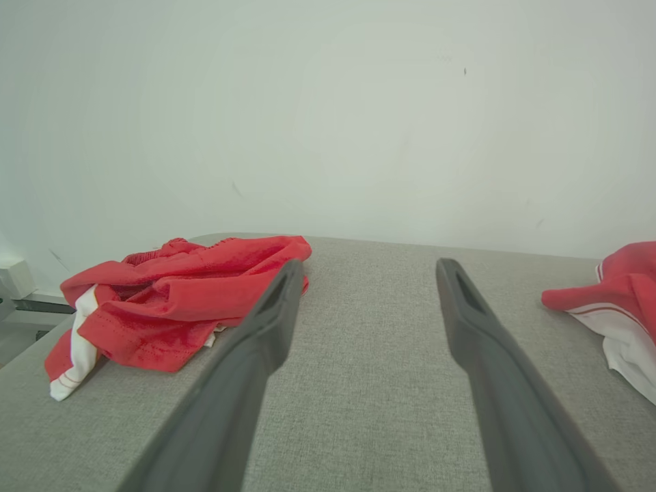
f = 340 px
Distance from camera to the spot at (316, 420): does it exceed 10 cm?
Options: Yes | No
Yes

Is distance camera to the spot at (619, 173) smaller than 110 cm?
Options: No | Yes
Yes

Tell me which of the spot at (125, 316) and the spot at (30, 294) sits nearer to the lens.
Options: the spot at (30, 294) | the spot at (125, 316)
the spot at (125, 316)

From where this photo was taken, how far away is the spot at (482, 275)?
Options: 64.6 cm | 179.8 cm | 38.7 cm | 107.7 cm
38.7 cm

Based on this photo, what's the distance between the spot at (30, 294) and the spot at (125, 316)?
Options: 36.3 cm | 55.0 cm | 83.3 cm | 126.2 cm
83.3 cm

